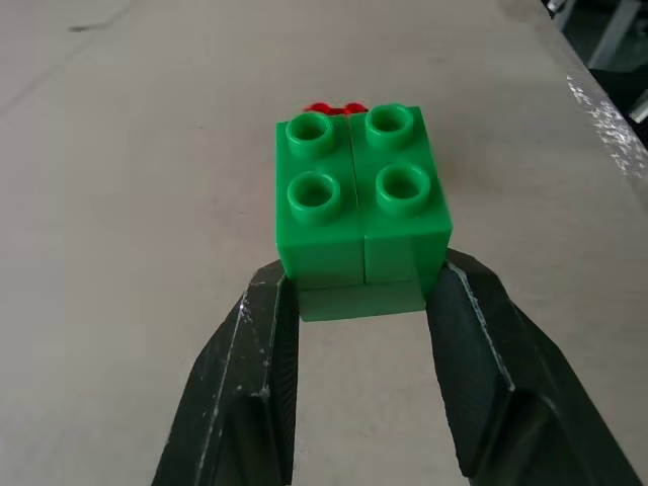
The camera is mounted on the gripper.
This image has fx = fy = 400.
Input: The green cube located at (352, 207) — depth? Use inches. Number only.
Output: 3
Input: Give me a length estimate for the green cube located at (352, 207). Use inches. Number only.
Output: 2
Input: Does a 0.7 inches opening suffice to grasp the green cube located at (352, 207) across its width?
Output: no
